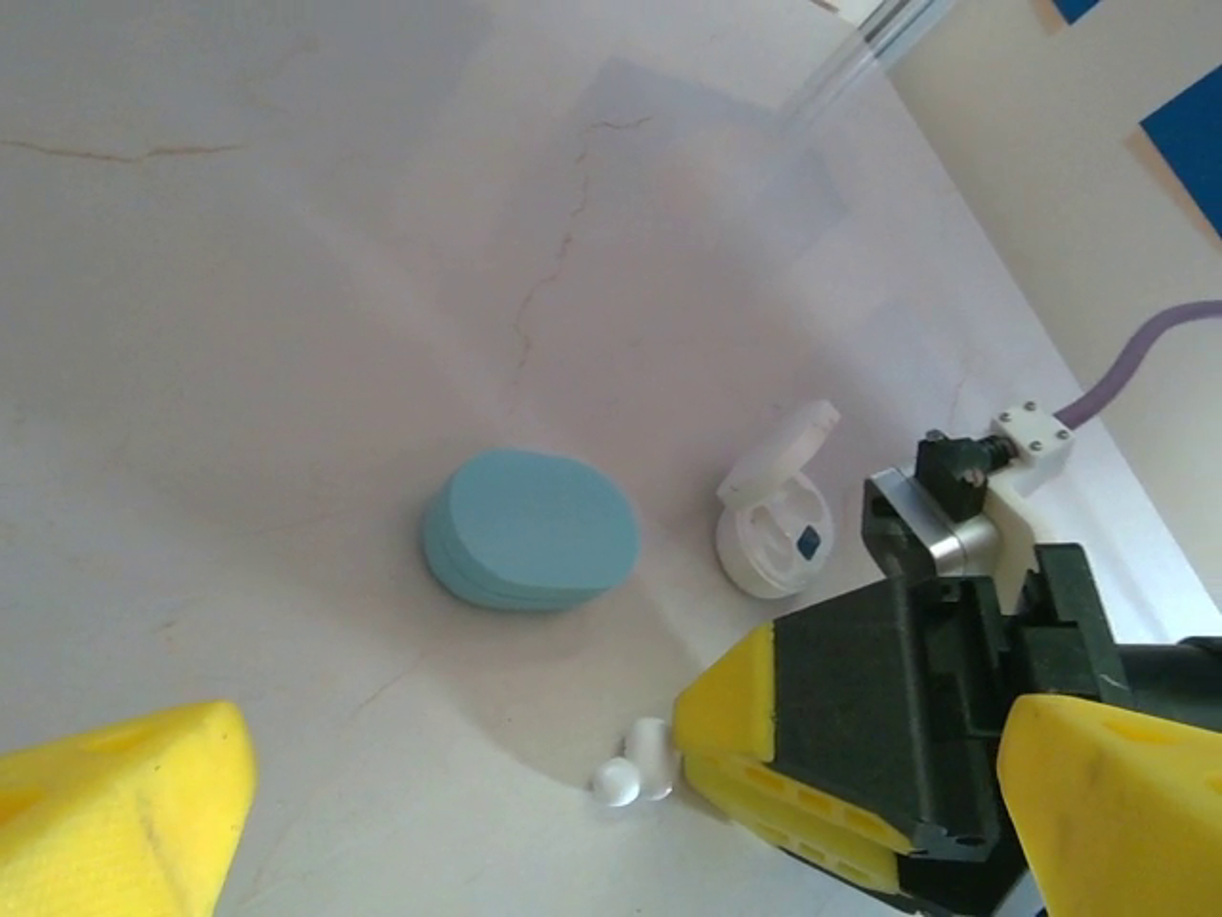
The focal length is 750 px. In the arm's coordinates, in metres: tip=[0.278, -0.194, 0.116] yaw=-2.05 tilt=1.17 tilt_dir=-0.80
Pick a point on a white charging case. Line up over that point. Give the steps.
White charging case: pixel (774, 526)
Spot straight below the gripper: (347, 843)
Error right in the picture ≈ 0.126 m
Error up in the picture ≈ 0.109 m
Picture right, in the arm's axes = (cos(yaw), sin(yaw)) = (cos(-2.05), sin(-2.05)) = (-0.461, -0.887)
Picture up, in the arm's axes = (-sin(yaw), cos(yaw)) = (0.887, -0.461)
Move = error right × picture right + error up × picture up = 0.126 × (-0.461, -0.887) + 0.109 × (0.887, -0.461) = (0.039, -0.162) m
Goal = tip + move = (0.278, -0.194) + (0.039, -0.162) = (0.317, -0.356) m
Distance to move = √(0.039² + (-0.162)²) = 0.167 m
Lined up to begin with (within 0.02 m)? 0.167 ≥ 0.02, so no
